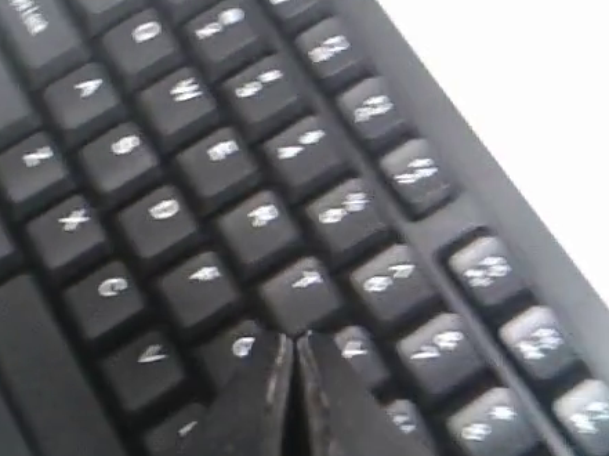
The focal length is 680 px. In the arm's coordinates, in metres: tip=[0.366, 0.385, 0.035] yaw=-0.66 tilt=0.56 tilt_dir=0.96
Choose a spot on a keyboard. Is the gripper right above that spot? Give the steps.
Keyboard: pixel (158, 144)
Spot straight below the gripper: (293, 409)
Error right in the picture ≈ -0.034 m
Error up in the picture ≈ 0.061 m
Picture right, in the arm's axes = (cos(yaw), sin(yaw)) = (cos(-0.66), sin(-0.66)) = (0.790, -0.613)
Picture up, in the arm's axes = (-sin(yaw), cos(yaw)) = (0.613, 0.790)
Move = error right × picture right + error up × picture up = -0.034 × (0.790, -0.613) + 0.061 × (0.613, 0.790) = (0.011, 0.069) m
New position = tip + move = (0.366, 0.385) + (0.011, 0.069) = (0.377, 0.454) m
Length of the move = √(0.011² + 0.069²) = 0.070 m
Lined up (within 0.02 m)? 0.070 ≥ 0.02, so no
